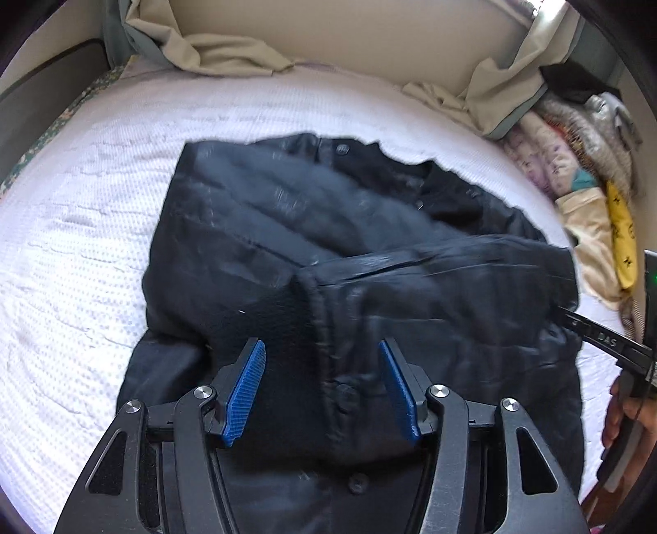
### distance the black padded jacket seen at <312, 254> and the knit cuff seen at <279, 325>
[A] 2.9 cm
[B] 10.2 cm
[C] 5.5 cm
[C] 5.5 cm

### Has the black padded jacket seen at <312, 254> got more than 10 cm of space between it and the camera?
[A] Yes
[B] No
[A] Yes

### Compared with the surface at <390, 254>, is the knit cuff seen at <279, 325> closer to the camera?
[A] Yes
[B] No
[A] Yes

### Give me the range from the camera to the surface at <295, 261>.
[A] 16.1 cm
[B] 5.7 cm
[C] 3.4 cm
[D] 9.6 cm
[A] 16.1 cm

### Where along the depth axis is the surface at <249, 272>, counting from the camera?
[A] 7.3 cm
[B] 15.0 cm
[C] 30.9 cm
[B] 15.0 cm

### Which of the surface at <419, 368> and the surface at <450, 120> is at the front, depth-wise?
[A] the surface at <419, 368>
[B] the surface at <450, 120>
[A] the surface at <419, 368>

